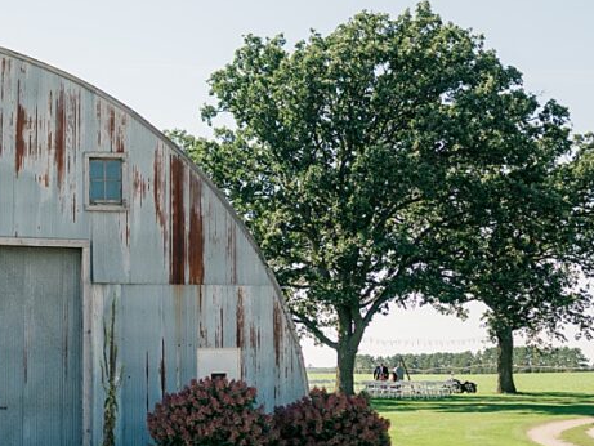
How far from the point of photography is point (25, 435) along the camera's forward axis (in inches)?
684

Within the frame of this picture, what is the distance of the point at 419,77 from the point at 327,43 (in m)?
3.58

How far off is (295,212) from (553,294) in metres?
9.58

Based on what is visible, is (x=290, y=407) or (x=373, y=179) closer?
(x=290, y=407)

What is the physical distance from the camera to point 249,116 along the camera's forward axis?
39.2 m

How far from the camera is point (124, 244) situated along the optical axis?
17825mm

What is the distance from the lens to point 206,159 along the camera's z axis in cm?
3934

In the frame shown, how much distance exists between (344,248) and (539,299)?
26.4 ft

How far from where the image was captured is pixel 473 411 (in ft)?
124

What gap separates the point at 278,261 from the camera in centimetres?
3822

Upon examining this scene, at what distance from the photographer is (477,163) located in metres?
39.1

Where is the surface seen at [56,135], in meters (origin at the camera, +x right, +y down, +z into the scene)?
(-3.90, -1.42, 17.66)

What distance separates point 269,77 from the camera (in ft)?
129

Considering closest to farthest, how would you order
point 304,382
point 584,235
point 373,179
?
point 304,382 → point 373,179 → point 584,235

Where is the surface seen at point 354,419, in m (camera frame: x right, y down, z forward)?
(0.86, 2.94, 16.64)

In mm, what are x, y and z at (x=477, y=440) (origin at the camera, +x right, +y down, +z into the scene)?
(4065, 4934, 25559)

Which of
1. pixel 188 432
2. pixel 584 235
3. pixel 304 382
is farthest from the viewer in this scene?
pixel 584 235

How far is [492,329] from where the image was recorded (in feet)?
143

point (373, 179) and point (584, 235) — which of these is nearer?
point (373, 179)

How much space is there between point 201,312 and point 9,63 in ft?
16.8

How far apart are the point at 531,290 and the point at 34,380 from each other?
2546cm

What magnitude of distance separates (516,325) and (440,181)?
820 centimetres

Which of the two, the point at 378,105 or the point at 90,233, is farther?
the point at 378,105
